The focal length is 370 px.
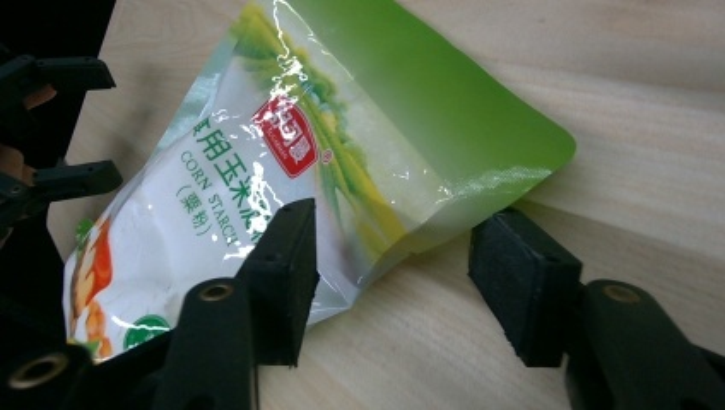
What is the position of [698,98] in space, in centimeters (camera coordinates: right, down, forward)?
(7.8, -2.5, 8.5)

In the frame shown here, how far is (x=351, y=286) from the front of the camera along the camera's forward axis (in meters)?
0.107

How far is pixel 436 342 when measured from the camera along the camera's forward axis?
0.374ft

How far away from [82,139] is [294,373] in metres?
0.401

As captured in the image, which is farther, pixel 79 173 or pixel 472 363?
pixel 79 173

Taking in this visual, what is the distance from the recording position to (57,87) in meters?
0.261

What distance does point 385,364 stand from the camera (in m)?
0.123

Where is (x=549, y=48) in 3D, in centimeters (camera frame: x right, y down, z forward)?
(5.5, -4.6, 10.8)

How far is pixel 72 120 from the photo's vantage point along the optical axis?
439 millimetres

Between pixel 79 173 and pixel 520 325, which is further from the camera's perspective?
pixel 79 173

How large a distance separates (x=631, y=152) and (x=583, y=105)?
0.018 meters

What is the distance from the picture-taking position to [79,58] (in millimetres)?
262

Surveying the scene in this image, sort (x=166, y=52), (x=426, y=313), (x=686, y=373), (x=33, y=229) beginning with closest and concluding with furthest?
1. (x=686, y=373)
2. (x=426, y=313)
3. (x=166, y=52)
4. (x=33, y=229)

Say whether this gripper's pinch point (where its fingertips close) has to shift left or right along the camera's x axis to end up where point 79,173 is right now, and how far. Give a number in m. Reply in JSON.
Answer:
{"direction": "left", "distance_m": 0.176}

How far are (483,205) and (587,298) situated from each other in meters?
0.029

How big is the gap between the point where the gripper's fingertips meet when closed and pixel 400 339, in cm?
3.9

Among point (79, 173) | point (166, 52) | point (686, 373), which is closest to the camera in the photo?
point (686, 373)

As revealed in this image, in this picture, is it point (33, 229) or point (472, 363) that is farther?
point (33, 229)

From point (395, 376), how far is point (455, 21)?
123 millimetres

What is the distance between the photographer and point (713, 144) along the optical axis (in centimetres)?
8.2

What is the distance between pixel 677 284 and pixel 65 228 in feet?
1.530

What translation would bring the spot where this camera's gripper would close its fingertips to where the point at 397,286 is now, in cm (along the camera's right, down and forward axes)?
(0.3, 2.1, 1.4)

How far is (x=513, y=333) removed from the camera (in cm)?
7.3

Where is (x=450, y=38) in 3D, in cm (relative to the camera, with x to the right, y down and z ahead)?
(3.1, -5.7, 12.7)

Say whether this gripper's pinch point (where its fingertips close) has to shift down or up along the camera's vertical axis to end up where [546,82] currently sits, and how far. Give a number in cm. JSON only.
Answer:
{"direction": "up", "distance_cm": 4.2}

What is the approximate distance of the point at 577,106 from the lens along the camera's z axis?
3.98 inches

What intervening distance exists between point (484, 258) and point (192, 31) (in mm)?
279
